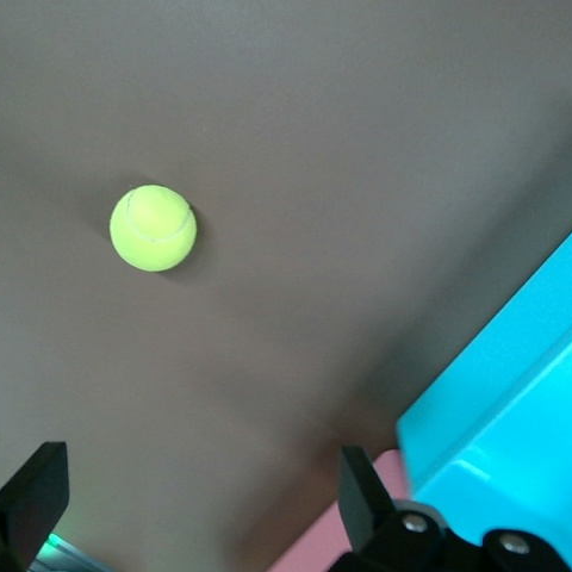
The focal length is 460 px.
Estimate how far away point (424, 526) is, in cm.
10.2
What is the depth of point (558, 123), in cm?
33.9
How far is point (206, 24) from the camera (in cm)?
34.0
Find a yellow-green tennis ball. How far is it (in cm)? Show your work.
Position in the image: (153, 227)
Edges: (109, 228), (197, 228)
Span in the image = 197 − 109 = 88 px
Real span ≈ 6.8 cm
Depth = focal length × real span / span in the image = 460 × 6.8 / 88 = 35.5 cm
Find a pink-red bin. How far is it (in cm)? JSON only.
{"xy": [325, 542], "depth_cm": 42.5}
